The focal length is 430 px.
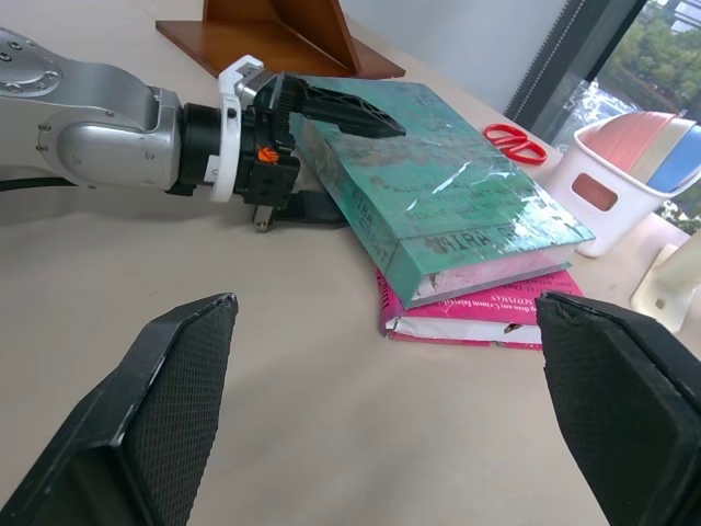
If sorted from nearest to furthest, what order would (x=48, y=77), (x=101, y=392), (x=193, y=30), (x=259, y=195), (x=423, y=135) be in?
(x=101, y=392) → (x=48, y=77) → (x=259, y=195) → (x=423, y=135) → (x=193, y=30)

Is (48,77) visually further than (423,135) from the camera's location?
No

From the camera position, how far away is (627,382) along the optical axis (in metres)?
0.066

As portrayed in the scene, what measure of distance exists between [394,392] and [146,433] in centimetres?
20.3

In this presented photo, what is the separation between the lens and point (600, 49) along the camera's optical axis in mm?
828

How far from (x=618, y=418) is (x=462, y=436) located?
0.187 meters

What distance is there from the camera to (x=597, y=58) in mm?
842

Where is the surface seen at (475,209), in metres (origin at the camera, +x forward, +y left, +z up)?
(0.302, -0.092, 0.037)

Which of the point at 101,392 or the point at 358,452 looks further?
the point at 358,452

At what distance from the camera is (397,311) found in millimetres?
262

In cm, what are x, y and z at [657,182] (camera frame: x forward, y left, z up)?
(36.9, -27.1, 7.0)

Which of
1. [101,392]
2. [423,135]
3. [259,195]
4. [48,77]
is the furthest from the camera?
[423,135]

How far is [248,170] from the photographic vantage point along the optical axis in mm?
254

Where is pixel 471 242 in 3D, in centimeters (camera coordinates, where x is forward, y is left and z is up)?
(27.4, -8.0, 1.3)

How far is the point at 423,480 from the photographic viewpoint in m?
0.213

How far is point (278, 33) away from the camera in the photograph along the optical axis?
1.857 feet

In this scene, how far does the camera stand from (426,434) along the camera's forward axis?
233 millimetres

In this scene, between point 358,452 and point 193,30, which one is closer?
point 358,452

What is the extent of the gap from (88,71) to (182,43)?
0.303 meters

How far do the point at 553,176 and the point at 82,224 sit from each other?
1.300 feet

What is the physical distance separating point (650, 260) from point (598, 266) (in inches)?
3.21

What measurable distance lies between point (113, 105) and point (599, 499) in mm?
241

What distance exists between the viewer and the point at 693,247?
379mm
